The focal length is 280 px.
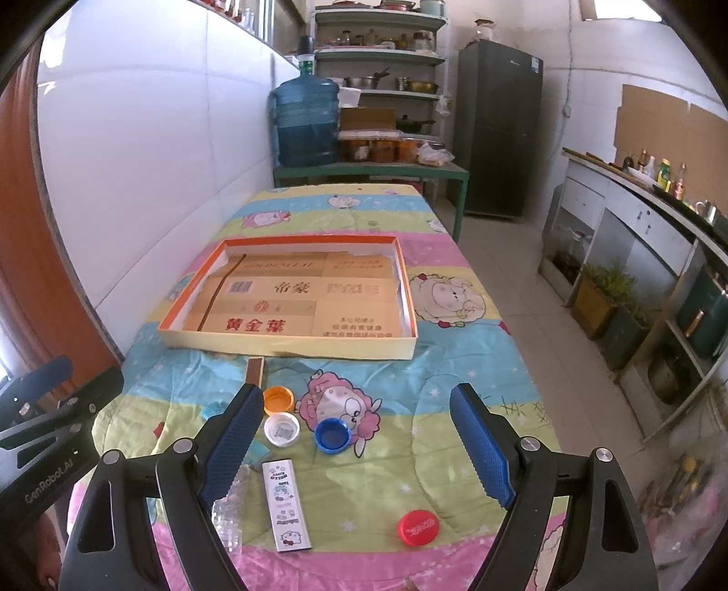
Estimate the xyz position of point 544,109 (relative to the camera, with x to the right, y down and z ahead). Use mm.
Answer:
(1494, -1627, 1440)

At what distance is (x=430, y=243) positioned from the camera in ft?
1.634

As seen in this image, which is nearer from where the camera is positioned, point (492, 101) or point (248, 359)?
point (248, 359)

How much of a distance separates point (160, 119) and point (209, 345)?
39.5 centimetres

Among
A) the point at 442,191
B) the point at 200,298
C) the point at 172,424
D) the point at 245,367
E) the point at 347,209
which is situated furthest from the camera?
the point at 442,191

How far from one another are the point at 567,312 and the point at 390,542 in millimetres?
1454

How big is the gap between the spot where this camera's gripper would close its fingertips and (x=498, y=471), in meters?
0.077

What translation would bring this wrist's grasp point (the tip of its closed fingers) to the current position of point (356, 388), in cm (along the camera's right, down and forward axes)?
(-0.4, 3.8, 13.4)

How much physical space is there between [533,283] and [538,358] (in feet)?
1.884

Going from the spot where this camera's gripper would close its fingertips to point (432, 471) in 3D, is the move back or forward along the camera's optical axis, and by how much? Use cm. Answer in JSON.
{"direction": "forward", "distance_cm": 6.9}

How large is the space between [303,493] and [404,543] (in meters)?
0.088

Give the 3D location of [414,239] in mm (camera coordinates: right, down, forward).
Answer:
(103, -134, 508)

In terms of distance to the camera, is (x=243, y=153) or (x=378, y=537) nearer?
(x=378, y=537)

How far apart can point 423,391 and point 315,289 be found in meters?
0.194

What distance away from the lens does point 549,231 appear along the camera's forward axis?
1270 mm

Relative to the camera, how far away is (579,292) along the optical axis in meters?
1.039

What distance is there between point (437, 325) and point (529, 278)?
54.31 inches

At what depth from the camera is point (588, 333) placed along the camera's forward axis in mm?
993

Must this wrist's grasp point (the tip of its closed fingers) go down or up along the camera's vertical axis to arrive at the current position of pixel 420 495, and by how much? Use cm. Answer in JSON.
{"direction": "down", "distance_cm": 10.9}

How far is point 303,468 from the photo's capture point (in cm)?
20.1

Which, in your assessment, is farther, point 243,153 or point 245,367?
point 243,153

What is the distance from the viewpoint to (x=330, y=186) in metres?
0.798

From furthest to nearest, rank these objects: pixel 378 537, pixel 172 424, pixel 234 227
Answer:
pixel 234 227 > pixel 172 424 > pixel 378 537

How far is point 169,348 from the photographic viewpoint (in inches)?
11.37

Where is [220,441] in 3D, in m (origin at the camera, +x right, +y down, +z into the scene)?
(-0.043, 0.040, 0.073)

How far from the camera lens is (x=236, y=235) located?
1.749ft

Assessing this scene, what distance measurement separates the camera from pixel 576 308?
1074 mm
